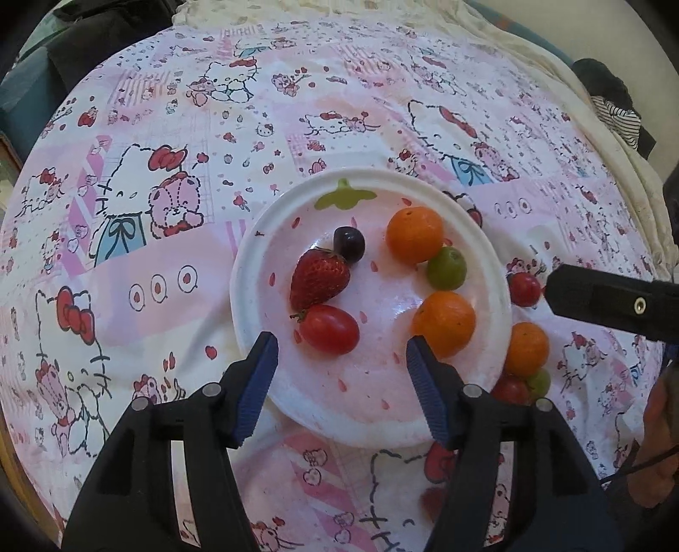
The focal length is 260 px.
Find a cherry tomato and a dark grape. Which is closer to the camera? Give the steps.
Cherry tomato: pixel (330, 329), depth: about 14.8 cm
Dark grape: pixel (349, 243), depth: about 17.4 cm
Depths: 14.8 < 17.4
Closer: cherry tomato
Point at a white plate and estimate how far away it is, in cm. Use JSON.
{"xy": [246, 272], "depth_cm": 15.0}
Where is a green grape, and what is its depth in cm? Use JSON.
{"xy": [446, 268], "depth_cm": 17.8}
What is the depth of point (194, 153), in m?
0.184
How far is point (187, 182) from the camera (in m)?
0.169
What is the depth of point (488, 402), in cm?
6.5
